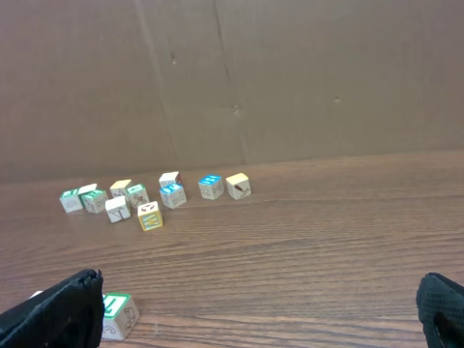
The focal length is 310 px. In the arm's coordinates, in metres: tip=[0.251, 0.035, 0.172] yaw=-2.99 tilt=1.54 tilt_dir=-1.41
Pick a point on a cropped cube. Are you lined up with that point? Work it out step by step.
Cropped cube: pixel (211, 185)
Going straight down, the gripper lands: below the picture
Error right in the picture ~ -0.124 m
Error up in the picture ~ 0.394 m
Picture right, in the arm's axes = (cos(yaw), sin(yaw)) = (cos(-2.99), sin(-2.99)) = (-0.989, -0.151)
Picture up, in the arm's axes = (-sin(yaw), cos(yaw)) = (0.151, -0.989)
Move = error right * picture right + error up * picture up = -0.124 * (-0.989, -0.151) + 0.394 * (0.151, -0.989) = (0.182, -0.371) m
Target = tip + move = (0.251, 0.035) + (0.182, -0.371) = (0.433, -0.336) m
Length of the move = sqrt(0.182**2 + (-0.371)**2) = 0.413 m
Lined up (within 0.02 m)? 0.413 >= 0.02, so no
